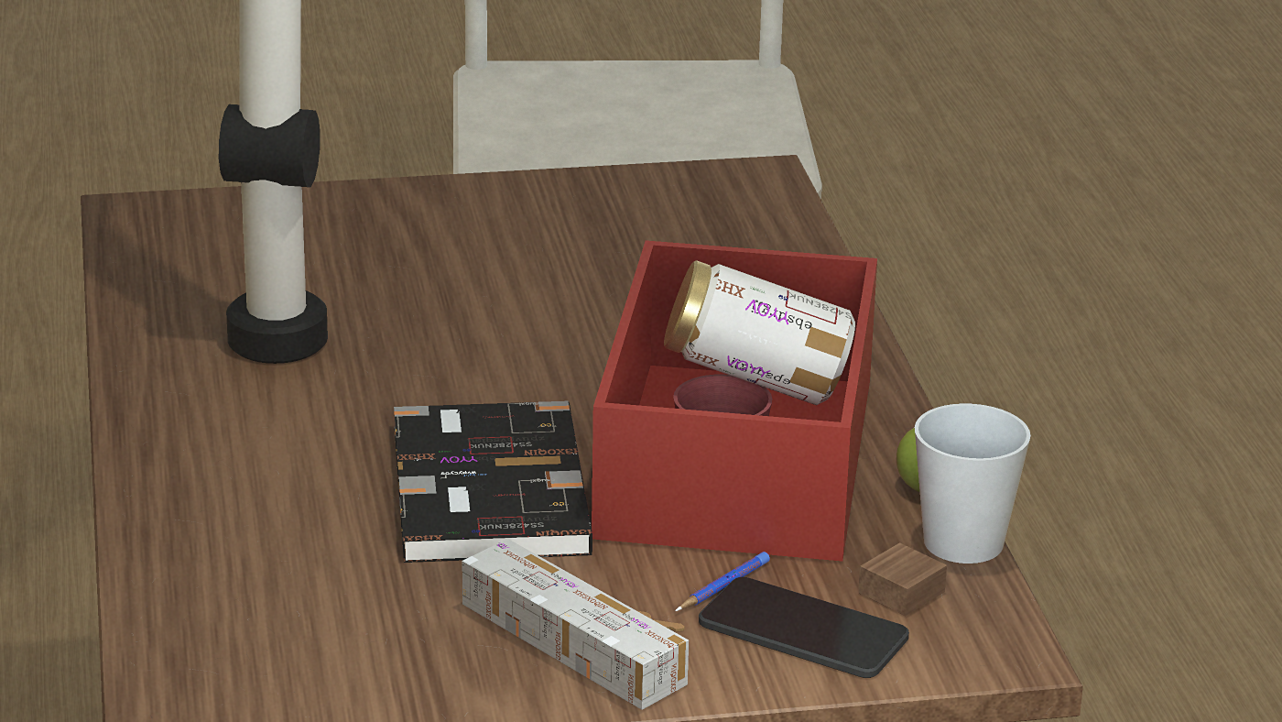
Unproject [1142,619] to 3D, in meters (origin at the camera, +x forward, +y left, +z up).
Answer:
(3.681, -0.600, -0.310)

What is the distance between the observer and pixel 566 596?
2.290m

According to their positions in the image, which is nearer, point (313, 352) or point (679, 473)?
point (679, 473)

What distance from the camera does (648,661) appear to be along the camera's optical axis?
221.7 cm

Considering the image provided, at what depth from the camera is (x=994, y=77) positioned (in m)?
5.152

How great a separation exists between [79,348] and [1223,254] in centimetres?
168.0

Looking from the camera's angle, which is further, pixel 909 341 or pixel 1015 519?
pixel 909 341

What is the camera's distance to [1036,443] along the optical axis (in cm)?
405.4

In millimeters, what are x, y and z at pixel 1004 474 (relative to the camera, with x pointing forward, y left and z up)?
(2375, -281, -87)

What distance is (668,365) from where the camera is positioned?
2.692 m

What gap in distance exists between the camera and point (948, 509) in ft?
7.855

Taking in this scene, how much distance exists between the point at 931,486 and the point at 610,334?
454mm

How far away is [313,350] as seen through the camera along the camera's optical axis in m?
2.698

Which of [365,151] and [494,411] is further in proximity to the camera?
[365,151]

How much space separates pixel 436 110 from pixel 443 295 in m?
2.205

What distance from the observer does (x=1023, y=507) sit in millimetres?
3909

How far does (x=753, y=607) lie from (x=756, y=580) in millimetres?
40
